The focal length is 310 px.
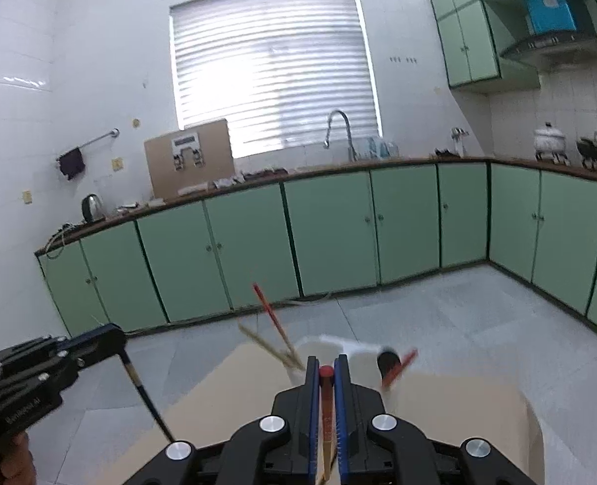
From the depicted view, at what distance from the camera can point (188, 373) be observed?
53.22 inches

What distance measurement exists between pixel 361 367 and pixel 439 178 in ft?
5.479

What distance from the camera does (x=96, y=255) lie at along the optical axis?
160.1 centimetres

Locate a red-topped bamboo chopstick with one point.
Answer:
[326,415]

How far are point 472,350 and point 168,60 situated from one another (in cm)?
263.8

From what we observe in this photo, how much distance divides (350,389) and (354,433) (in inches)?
0.95

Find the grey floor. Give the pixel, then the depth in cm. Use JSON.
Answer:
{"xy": [449, 326], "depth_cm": 134.8}

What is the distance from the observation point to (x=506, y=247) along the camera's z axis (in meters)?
1.682

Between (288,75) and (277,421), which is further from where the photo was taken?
(288,75)

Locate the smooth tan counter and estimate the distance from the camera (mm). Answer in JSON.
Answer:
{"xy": [464, 410], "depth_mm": 355}

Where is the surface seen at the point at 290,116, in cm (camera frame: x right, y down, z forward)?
(-7.3, -91.3, 206.7)

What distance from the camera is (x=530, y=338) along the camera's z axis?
3.557 feet

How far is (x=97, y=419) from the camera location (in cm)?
105.7

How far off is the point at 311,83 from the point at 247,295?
155.2cm

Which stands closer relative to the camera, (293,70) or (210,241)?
(210,241)

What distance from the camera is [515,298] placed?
143.7 cm

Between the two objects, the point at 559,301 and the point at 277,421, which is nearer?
the point at 277,421

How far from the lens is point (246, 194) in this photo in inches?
64.23

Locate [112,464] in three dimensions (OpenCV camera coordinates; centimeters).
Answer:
(-33.1, 35.3, 33.5)

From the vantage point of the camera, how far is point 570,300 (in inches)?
44.28
